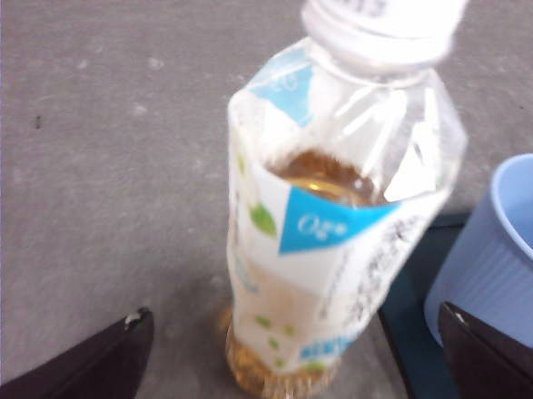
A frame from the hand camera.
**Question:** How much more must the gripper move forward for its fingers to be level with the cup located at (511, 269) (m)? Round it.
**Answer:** 0.05

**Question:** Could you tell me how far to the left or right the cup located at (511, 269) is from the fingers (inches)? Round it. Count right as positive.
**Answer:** 4

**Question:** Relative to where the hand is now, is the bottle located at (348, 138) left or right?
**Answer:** right

